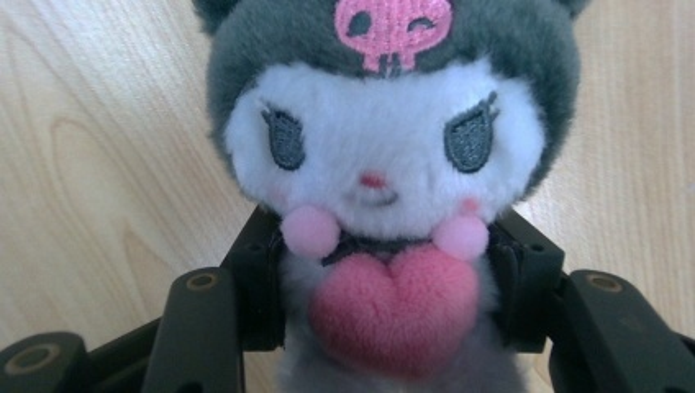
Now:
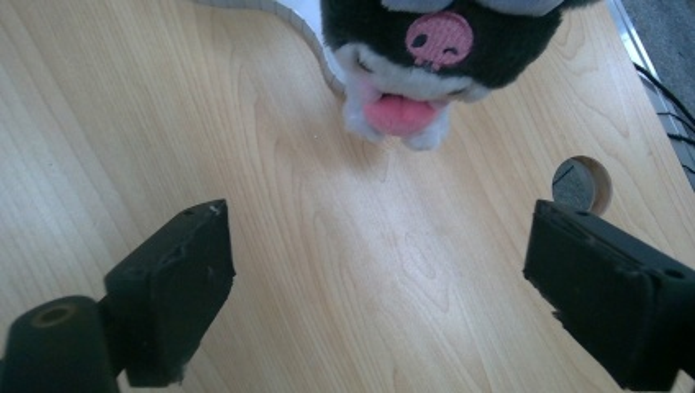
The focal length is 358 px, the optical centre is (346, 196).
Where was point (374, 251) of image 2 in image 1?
out of view
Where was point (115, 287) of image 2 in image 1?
on the gripper
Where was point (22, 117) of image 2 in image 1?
out of view
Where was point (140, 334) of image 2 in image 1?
on the gripper
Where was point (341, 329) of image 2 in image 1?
out of view
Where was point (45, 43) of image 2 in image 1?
out of view
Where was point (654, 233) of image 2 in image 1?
out of view
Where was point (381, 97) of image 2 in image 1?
moved
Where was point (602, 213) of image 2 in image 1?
out of view
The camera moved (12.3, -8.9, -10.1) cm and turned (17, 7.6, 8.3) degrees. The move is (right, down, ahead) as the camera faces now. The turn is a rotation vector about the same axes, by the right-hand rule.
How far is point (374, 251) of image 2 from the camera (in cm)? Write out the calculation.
Match in image 1: out of view, so can't triangulate
Depth ≈ 23.7 cm
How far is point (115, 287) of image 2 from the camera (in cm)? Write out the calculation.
Match in image 1: it moves with the camera, so can't triangulate
Depth ≈ 6.0 cm
